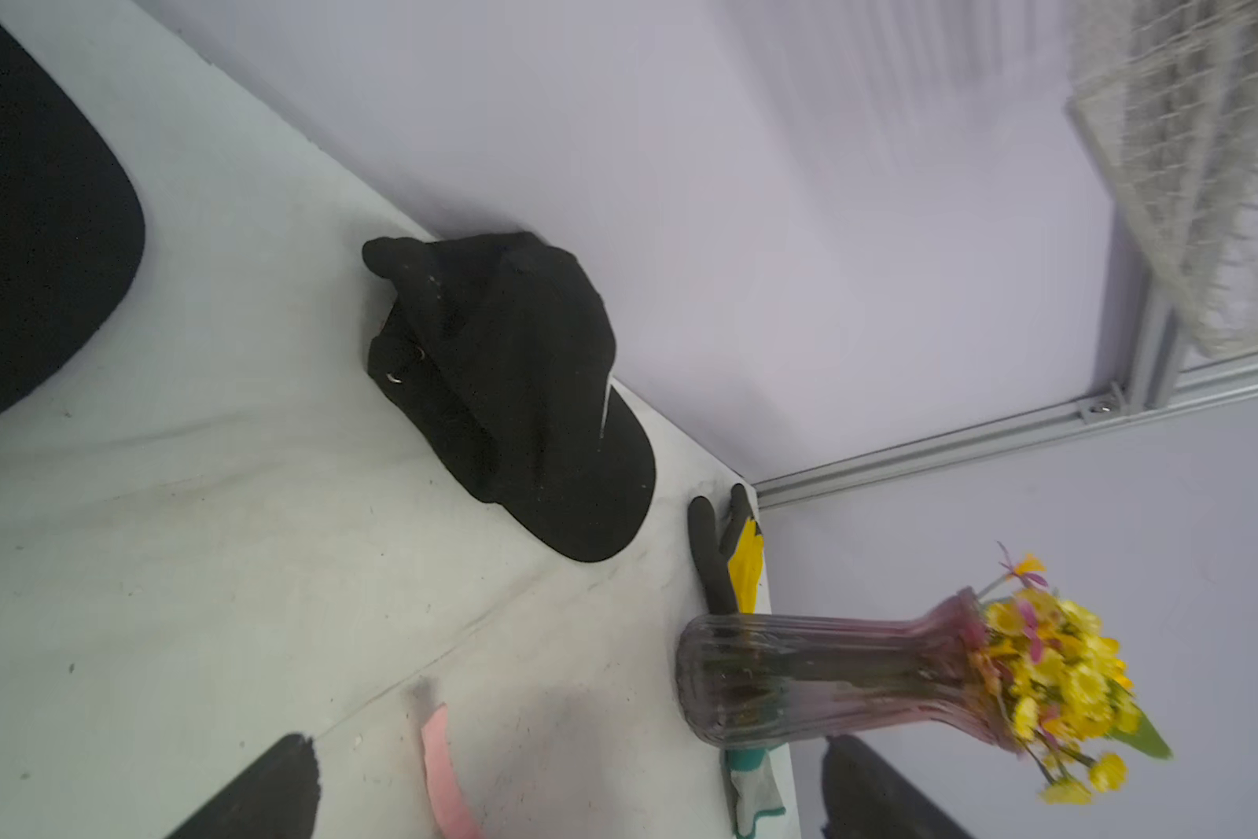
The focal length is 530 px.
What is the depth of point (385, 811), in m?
0.232
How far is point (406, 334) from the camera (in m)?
0.271
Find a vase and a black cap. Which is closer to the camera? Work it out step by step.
Vase: at (779, 679), depth: about 40.4 cm
Black cap: at (491, 351), depth: about 24.9 cm
Comparison: 24.9 < 40.4
Answer: black cap
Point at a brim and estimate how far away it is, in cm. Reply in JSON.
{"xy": [585, 519], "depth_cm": 36.8}
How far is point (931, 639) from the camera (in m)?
0.349
